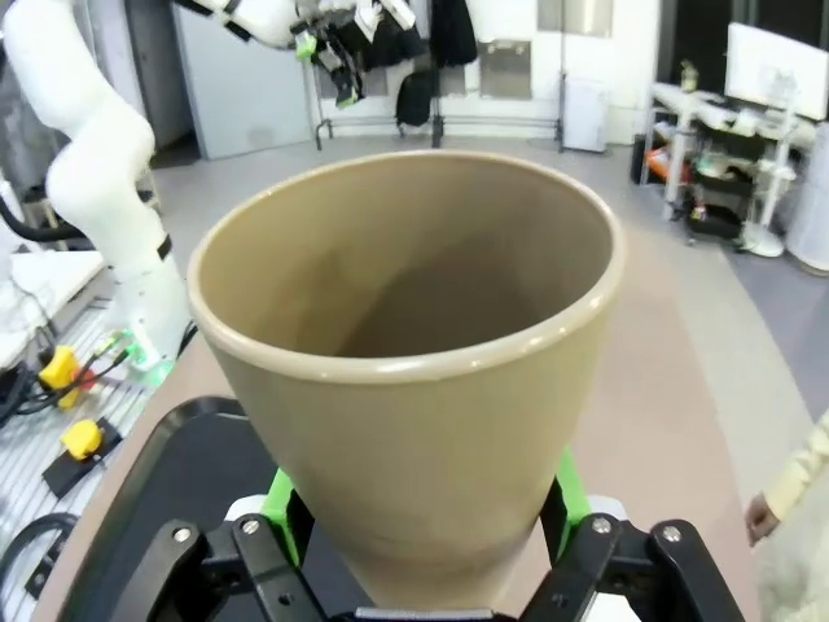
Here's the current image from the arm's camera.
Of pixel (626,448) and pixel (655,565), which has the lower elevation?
pixel (626,448)
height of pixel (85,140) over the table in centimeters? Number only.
25.5
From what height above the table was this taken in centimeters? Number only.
33.2
